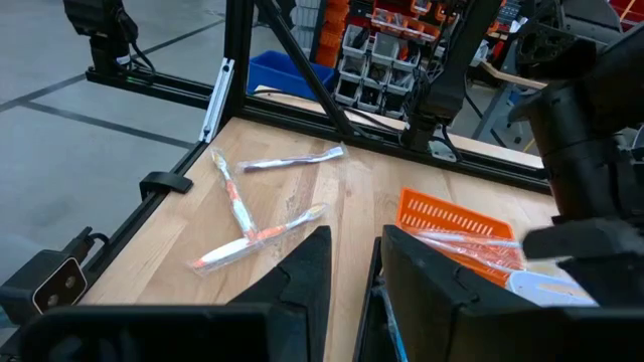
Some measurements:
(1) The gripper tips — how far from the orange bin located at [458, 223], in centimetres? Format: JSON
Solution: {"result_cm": 37.1}
